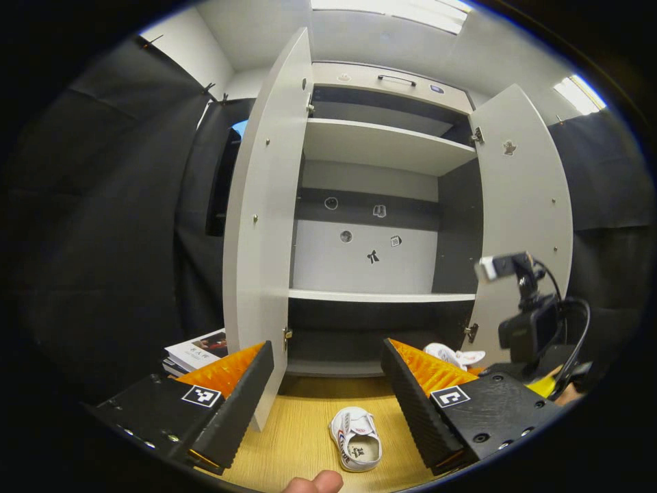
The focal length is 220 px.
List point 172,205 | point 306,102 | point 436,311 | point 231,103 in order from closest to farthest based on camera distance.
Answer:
point 306,102, point 436,311, point 172,205, point 231,103

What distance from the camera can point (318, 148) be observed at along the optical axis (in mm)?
592

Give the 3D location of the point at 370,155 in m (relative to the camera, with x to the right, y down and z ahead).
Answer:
(0.126, -0.315, 0.601)

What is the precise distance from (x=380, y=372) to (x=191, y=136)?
1.245 meters

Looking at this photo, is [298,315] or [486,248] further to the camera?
[298,315]

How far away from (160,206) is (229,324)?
0.809 m

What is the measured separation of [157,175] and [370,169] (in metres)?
0.827

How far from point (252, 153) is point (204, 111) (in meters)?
1.101

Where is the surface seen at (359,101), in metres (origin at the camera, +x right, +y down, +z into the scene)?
(0.088, -0.486, 0.508)

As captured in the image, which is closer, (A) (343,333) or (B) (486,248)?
(B) (486,248)

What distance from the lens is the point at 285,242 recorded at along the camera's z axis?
0.374 meters

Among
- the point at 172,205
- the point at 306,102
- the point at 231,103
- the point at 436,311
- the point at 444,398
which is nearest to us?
the point at 444,398

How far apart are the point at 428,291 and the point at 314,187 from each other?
55.5 centimetres

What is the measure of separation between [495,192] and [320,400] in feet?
2.331

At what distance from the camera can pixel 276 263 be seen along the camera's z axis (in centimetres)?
31.6

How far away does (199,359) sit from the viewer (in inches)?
16.10

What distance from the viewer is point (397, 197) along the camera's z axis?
0.684 m

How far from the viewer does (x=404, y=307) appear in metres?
0.668

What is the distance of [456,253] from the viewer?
1.827 ft

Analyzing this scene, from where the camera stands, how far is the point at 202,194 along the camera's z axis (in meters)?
0.833

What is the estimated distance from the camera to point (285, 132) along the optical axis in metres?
0.281

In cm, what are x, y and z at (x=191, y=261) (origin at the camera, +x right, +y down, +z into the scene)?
(-58.9, 7.3, 80.4)

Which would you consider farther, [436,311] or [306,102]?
[436,311]
